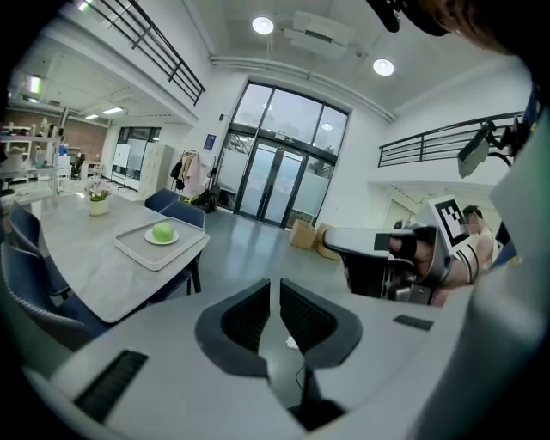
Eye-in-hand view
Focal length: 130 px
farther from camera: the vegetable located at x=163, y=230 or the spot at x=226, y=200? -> The spot at x=226, y=200 is farther.
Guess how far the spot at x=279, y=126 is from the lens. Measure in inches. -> I'd estimate 128.0in.
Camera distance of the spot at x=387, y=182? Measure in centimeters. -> It's about 272.4cm away.
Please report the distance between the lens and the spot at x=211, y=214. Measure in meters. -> Looks like 3.243m.
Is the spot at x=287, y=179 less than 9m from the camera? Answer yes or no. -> yes
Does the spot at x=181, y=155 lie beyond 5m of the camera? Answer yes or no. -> no
